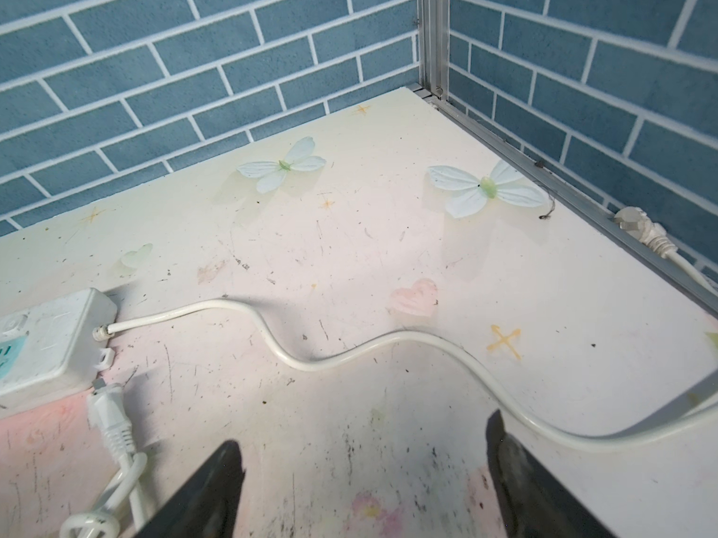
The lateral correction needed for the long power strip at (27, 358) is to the left.
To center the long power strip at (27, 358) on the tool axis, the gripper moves 249 millimeters to the left and 73 millimeters down.
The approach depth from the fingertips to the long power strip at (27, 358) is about 118 millimeters.
